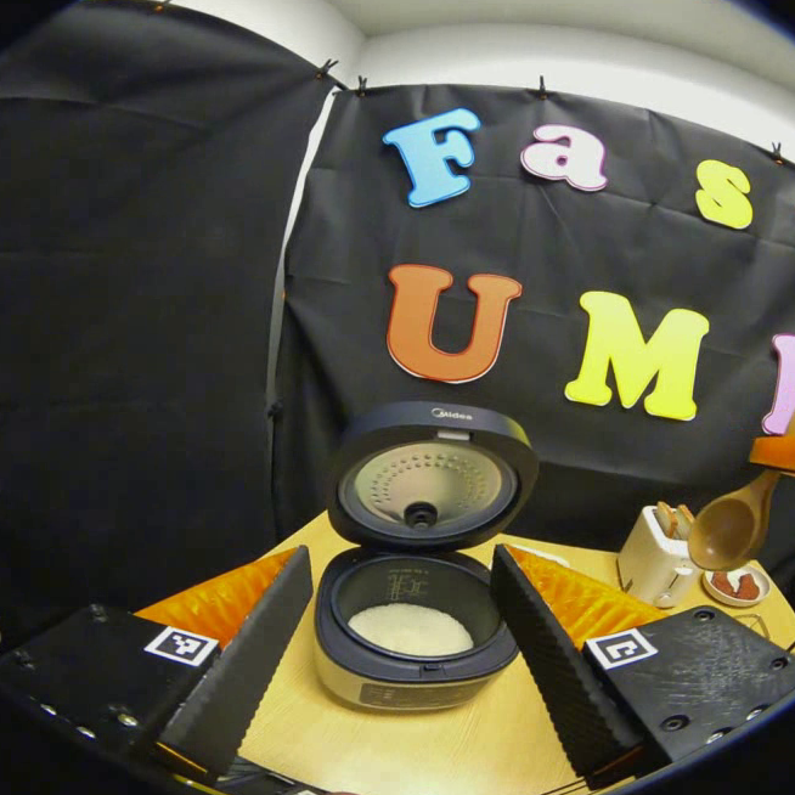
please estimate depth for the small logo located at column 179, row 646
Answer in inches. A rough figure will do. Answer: 2 inches
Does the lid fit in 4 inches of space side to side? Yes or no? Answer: No
